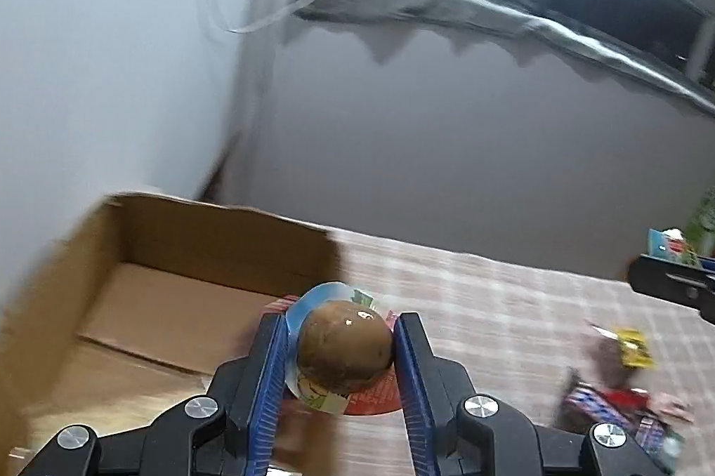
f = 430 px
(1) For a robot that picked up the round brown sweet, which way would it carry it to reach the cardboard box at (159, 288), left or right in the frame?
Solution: left
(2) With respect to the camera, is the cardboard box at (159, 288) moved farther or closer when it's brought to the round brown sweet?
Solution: closer
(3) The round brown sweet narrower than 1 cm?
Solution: no
